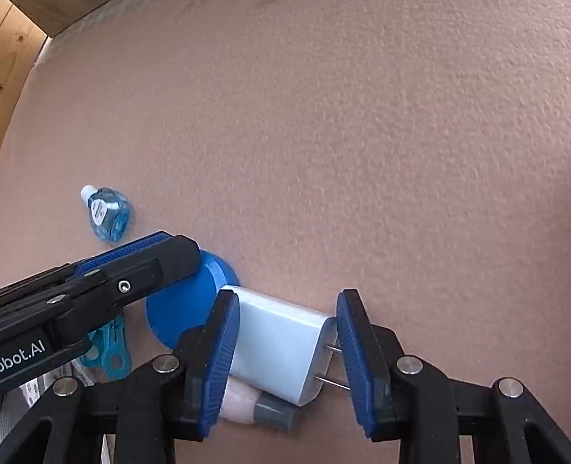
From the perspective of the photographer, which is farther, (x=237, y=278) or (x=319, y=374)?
(x=237, y=278)

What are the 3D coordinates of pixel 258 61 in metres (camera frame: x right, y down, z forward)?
(-0.015, -0.093, 0.171)

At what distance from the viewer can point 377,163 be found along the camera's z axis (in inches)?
5.29

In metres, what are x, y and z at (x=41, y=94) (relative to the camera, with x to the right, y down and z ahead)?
(-0.307, -0.167, 0.322)

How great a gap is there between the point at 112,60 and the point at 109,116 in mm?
70

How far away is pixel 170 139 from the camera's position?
0.190 metres

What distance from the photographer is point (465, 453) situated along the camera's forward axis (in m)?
0.099

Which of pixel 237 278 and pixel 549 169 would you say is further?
pixel 237 278

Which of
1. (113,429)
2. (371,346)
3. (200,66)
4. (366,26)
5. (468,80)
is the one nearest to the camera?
(113,429)

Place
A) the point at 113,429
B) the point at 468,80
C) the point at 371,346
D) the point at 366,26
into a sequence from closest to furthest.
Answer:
the point at 113,429, the point at 371,346, the point at 468,80, the point at 366,26

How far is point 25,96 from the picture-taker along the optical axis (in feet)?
1.173

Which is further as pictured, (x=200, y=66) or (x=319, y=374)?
(x=200, y=66)

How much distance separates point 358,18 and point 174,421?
0.604 ft

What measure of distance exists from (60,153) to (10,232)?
5.19 inches

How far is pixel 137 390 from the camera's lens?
2.72 inches

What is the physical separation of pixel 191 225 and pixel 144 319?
6.3 centimetres

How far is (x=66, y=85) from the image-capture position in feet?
0.939

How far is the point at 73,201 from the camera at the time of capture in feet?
0.759

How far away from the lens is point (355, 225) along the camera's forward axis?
0.135 metres

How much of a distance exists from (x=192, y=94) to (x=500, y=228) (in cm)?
17.8

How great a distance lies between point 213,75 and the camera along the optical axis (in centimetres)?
18.4

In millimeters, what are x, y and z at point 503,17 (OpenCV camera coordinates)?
(105, -100, 114)

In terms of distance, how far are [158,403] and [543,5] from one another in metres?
0.220
